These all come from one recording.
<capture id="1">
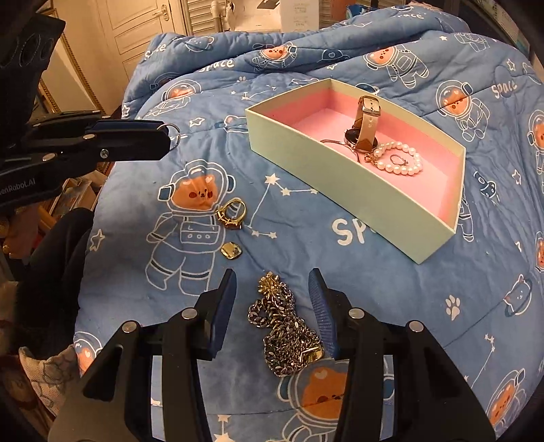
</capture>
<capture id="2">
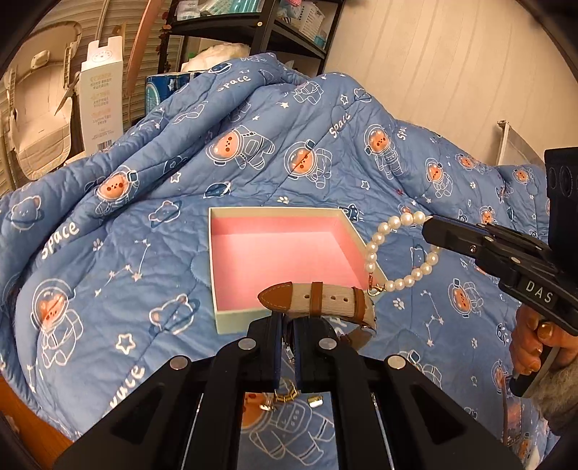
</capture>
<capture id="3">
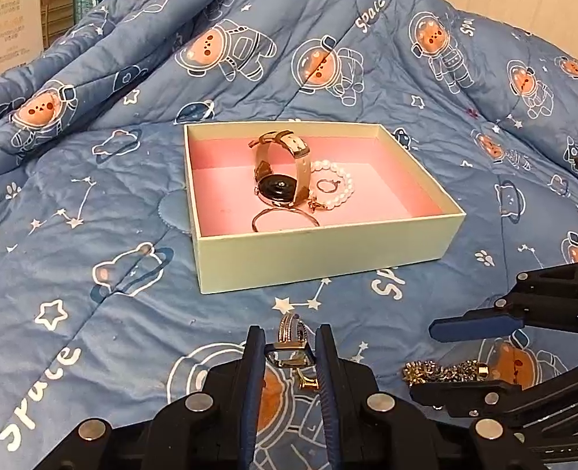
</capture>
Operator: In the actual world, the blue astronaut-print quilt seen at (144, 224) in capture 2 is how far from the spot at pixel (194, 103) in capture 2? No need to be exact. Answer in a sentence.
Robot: The blue astronaut-print quilt seen at (144, 224) in capture 2 and the spot at pixel (194, 103) in capture 2 sit about 11in from each other.
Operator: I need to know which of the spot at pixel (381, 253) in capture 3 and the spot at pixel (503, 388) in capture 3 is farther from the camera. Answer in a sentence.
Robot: Of the pair the spot at pixel (381, 253) in capture 3 and the spot at pixel (503, 388) in capture 3, the one farther out is the spot at pixel (381, 253) in capture 3.
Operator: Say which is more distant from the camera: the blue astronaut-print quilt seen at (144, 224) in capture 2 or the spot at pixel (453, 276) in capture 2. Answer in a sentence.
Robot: Out of the blue astronaut-print quilt seen at (144, 224) in capture 2 and the spot at pixel (453, 276) in capture 2, the one further from the camera is the spot at pixel (453, 276) in capture 2.
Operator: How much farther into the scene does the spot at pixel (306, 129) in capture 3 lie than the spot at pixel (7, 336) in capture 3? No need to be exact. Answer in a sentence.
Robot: The depth offset of the spot at pixel (306, 129) in capture 3 relative to the spot at pixel (7, 336) in capture 3 is 7in.
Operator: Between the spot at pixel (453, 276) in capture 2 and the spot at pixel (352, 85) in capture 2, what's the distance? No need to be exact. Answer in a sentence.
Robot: The spot at pixel (453, 276) in capture 2 and the spot at pixel (352, 85) in capture 2 are 18in apart.
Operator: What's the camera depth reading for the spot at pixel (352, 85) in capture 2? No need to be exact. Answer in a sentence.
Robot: By my estimate, the spot at pixel (352, 85) in capture 2 is 15in from the camera.
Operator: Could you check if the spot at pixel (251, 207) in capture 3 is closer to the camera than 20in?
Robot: Yes.
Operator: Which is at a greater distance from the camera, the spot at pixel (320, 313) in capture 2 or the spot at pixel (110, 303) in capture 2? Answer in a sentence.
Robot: Checking the spot at pixel (320, 313) in capture 2 against the spot at pixel (110, 303) in capture 2, the farther from the camera turns out to be the spot at pixel (110, 303) in capture 2.
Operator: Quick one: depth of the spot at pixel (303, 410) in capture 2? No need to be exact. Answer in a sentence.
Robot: The camera sees the spot at pixel (303, 410) in capture 2 at a depth of 6in.
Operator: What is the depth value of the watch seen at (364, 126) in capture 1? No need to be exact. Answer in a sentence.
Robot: The camera is separated from the watch seen at (364, 126) in capture 1 by 7in.
